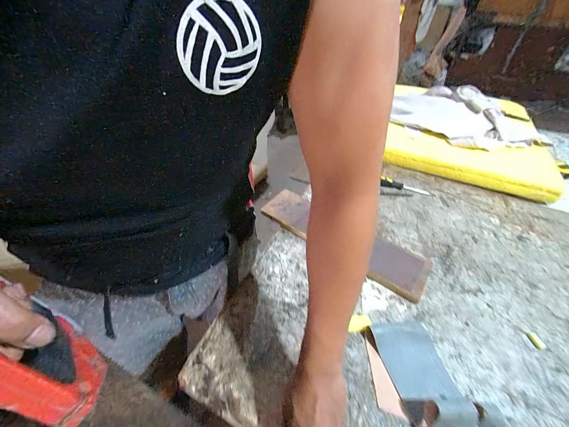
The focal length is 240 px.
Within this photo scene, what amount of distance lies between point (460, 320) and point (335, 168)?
1.488 feet

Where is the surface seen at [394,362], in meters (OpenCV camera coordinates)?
(0.190, 0.256, 0.416)

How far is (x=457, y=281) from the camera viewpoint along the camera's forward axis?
0.540m

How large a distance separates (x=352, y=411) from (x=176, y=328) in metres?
0.367

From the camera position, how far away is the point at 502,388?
1.314 ft

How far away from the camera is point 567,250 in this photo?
0.611 m

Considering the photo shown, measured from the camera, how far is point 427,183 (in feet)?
2.588

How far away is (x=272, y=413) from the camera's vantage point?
363 mm

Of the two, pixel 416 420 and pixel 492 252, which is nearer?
pixel 416 420

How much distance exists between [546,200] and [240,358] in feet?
3.043

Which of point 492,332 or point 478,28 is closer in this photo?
point 492,332

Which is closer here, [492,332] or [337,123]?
[337,123]

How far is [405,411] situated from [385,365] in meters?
0.063

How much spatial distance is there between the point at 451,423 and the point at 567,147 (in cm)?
119.5

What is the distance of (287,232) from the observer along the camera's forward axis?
620 millimetres

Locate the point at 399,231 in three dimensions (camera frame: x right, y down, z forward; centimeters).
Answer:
(30.3, 4.8, 63.4)

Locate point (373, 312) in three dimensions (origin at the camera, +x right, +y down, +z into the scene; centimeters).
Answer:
(17.8, 19.7, 48.3)

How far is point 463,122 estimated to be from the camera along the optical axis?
2.960 ft

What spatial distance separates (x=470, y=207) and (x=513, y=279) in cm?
23.8

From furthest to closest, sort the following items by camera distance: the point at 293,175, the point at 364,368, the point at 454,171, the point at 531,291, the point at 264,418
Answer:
the point at 293,175 → the point at 454,171 → the point at 531,291 → the point at 364,368 → the point at 264,418

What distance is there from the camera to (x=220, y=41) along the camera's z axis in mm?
140

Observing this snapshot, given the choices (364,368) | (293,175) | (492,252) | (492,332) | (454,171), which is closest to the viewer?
(364,368)

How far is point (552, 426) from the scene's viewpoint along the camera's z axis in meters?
0.365
